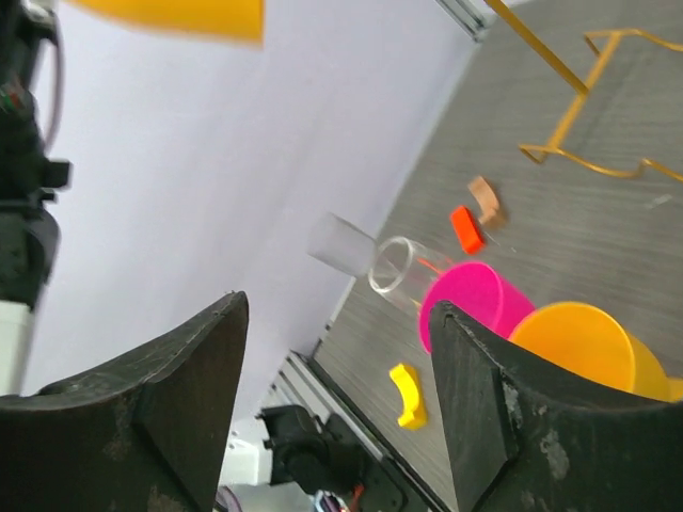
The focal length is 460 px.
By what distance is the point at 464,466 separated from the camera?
0.107 m

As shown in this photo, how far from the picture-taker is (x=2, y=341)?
36.4 centimetres

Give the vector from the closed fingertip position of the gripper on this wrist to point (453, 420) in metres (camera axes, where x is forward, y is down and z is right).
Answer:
(-0.031, 0.025, 0.031)

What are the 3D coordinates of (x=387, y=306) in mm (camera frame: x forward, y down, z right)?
(714, 78, 72)

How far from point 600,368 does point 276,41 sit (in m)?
0.667

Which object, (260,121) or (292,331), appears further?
(292,331)

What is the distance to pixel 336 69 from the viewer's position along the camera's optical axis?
0.800 metres

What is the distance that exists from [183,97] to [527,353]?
718mm

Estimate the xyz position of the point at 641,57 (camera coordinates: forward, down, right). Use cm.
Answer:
(52.7, -23.0, 34.8)

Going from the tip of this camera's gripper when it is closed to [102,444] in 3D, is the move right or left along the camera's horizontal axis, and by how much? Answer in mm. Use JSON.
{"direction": "left", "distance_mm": 31}

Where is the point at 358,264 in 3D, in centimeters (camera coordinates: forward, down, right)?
(51.0, 0.9, 1.8)

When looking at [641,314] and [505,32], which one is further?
[505,32]

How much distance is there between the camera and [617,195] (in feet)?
1.573

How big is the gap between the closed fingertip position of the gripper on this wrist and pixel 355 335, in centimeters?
60.8

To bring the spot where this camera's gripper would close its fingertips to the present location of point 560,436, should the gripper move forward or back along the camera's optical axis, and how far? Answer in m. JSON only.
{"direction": "back", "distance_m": 0.089}

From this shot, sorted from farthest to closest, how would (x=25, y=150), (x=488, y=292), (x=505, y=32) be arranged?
(x=505, y=32)
(x=488, y=292)
(x=25, y=150)

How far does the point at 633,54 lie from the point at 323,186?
0.494m

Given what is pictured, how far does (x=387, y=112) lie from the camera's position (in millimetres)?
863

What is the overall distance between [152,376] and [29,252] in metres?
0.352

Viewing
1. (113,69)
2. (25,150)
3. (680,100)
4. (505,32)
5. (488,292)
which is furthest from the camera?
(505,32)

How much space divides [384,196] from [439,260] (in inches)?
18.56

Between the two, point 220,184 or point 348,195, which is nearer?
point 220,184

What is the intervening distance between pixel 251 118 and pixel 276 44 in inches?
5.00

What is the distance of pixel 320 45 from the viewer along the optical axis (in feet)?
2.552

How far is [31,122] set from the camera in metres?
0.325

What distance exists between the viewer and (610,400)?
0.068 m

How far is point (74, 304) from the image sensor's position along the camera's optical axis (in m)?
0.702
